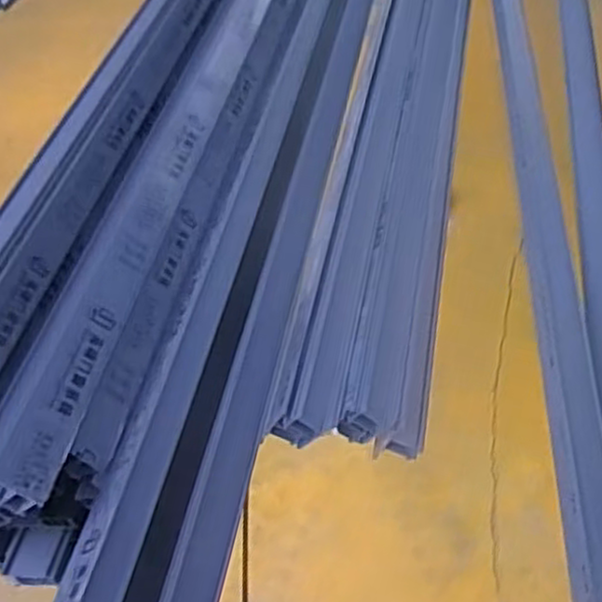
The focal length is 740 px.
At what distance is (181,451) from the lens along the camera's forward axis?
624 mm

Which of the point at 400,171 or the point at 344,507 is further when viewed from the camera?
the point at 344,507

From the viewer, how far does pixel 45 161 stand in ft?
2.930

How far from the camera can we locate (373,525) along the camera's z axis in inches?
70.49

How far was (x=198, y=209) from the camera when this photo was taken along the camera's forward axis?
2.668 feet

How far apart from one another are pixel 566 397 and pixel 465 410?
4.315 ft

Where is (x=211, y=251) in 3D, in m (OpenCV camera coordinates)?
(-0.091, -0.049, 0.776)

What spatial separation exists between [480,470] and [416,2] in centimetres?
111.5

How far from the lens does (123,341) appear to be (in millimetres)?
667

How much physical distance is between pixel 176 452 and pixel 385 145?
0.517 metres

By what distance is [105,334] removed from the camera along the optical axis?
0.648m

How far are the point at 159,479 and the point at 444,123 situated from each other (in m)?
0.627

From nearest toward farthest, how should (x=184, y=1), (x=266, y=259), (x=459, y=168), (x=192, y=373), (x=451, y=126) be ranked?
(x=192, y=373), (x=266, y=259), (x=451, y=126), (x=184, y=1), (x=459, y=168)

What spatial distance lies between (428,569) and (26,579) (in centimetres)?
124.6

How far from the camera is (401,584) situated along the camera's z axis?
1664 millimetres

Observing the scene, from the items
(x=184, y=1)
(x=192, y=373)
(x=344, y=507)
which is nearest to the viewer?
(x=192, y=373)

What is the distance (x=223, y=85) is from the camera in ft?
3.096

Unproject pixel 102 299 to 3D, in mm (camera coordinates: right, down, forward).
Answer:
(-174, 1, 671)

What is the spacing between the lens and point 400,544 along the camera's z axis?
173.7cm

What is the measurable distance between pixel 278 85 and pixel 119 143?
23.3cm

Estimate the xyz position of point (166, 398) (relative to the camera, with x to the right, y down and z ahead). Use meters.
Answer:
(-0.115, 0.085, 0.638)

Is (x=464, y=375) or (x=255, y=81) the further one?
(x=464, y=375)

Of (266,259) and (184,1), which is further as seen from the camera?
(184,1)
